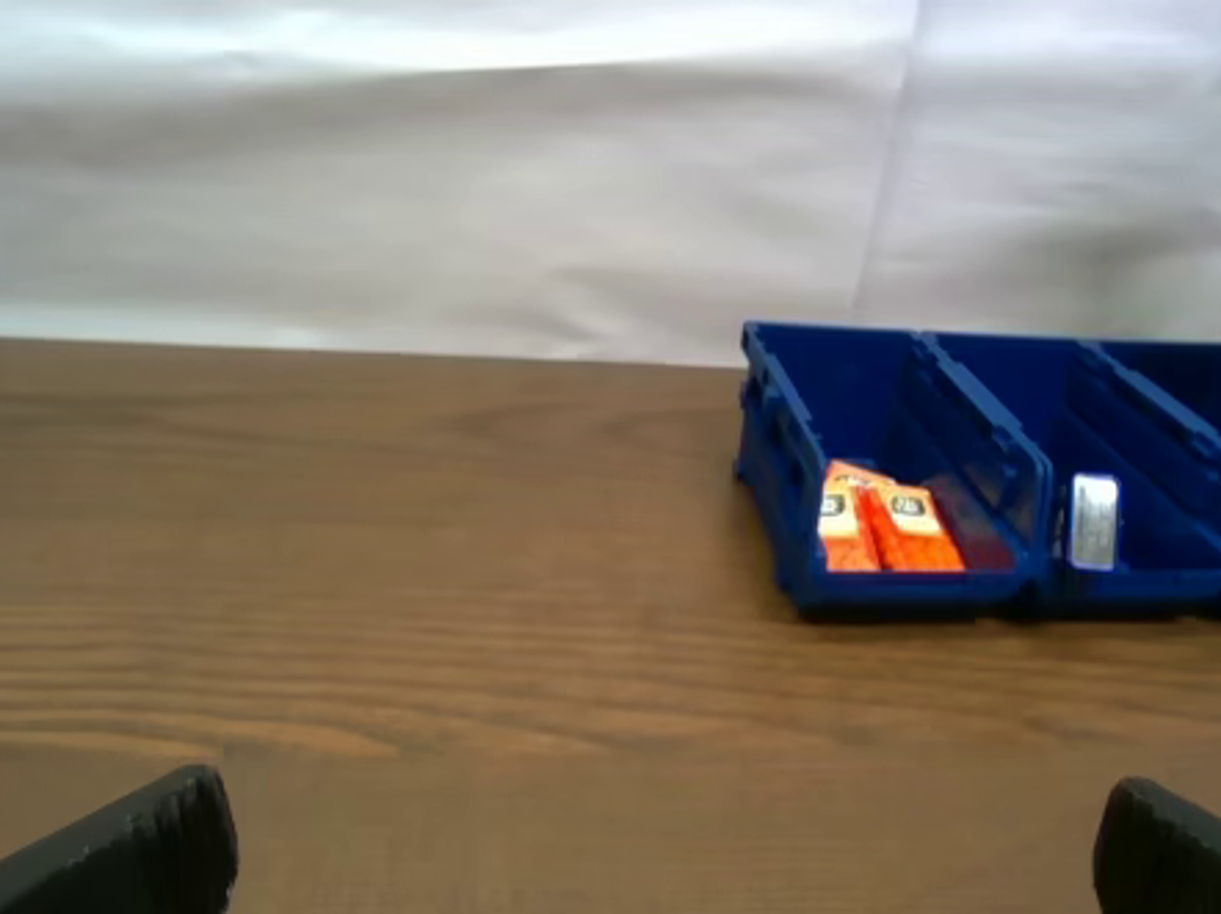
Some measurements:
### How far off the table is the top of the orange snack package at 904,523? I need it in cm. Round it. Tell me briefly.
It reaches 3 cm.

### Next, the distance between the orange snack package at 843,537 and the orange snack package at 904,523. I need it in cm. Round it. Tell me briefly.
It comes to 3 cm.

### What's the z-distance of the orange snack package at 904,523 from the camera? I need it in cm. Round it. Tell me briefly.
42 cm or so.

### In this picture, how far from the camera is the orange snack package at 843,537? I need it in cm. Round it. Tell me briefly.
About 40 cm from the camera.

